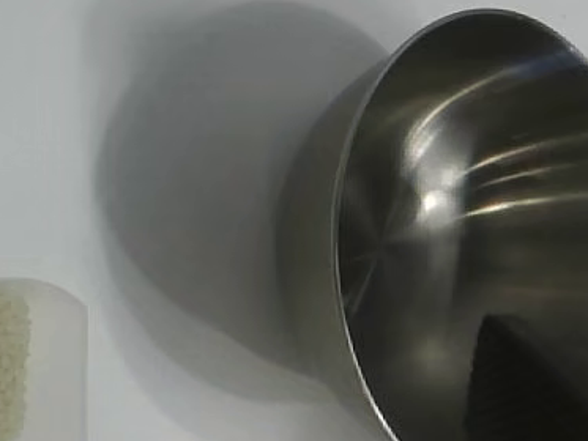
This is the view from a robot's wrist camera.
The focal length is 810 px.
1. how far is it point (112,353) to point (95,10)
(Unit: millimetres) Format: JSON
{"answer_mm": 160}
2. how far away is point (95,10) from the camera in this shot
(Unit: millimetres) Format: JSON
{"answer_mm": 376}
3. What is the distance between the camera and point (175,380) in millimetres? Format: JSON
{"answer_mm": 386}
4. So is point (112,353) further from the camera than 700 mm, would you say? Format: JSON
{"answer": false}
